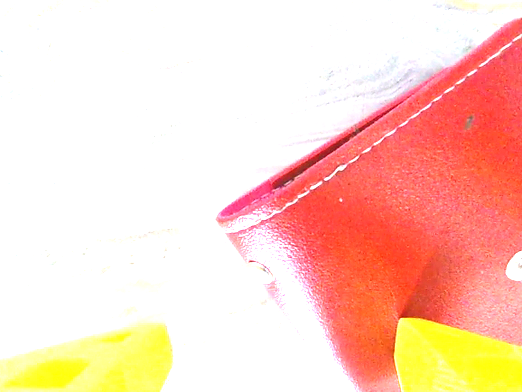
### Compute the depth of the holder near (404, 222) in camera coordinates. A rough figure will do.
8 centimeters

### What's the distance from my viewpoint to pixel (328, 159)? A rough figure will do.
7 centimeters

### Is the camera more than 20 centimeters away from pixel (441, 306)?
No

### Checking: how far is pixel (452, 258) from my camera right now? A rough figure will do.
8 centimeters

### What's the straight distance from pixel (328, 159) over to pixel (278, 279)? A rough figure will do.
3 centimeters

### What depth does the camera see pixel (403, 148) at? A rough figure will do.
7 centimeters

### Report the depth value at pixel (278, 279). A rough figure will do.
8 centimeters

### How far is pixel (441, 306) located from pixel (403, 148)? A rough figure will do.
4 centimeters

